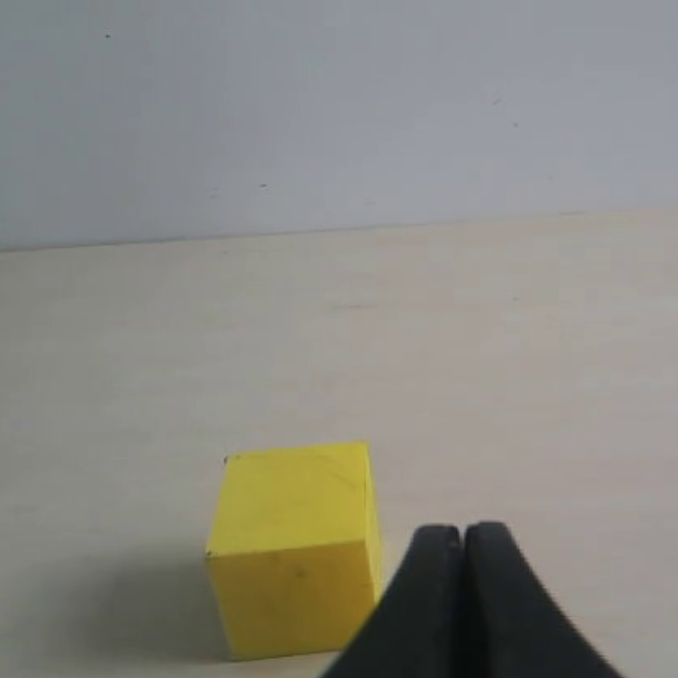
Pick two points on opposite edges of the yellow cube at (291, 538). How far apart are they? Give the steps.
Physical size ≈ 7.9 cm
Opposite edges: (282, 447), (304, 652)
Size in the image = √((304 - 282)² + (652 - 447)²) = 206 px
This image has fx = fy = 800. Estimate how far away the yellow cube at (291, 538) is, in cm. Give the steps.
Distance = focal length × physical size / size in the image = 800 × 7.9 / 206 = 30.7 cm
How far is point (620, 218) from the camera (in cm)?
65.4
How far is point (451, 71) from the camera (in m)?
0.60
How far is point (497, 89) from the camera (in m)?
0.61
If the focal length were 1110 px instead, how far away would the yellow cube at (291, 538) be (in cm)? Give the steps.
Distance = focal length × physical size / size in the image = 1110 × 7.9 / 206 = 42.6 cm
